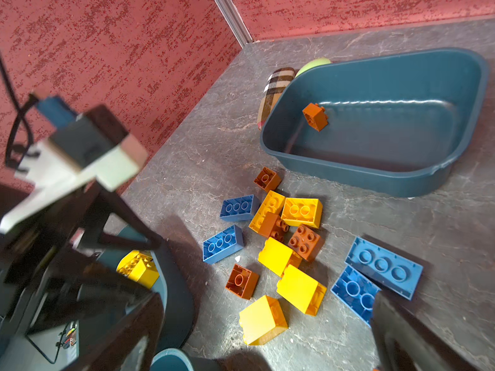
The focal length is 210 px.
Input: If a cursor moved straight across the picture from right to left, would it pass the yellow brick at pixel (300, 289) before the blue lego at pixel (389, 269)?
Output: no
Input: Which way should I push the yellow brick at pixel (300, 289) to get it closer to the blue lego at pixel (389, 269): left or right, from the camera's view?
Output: right
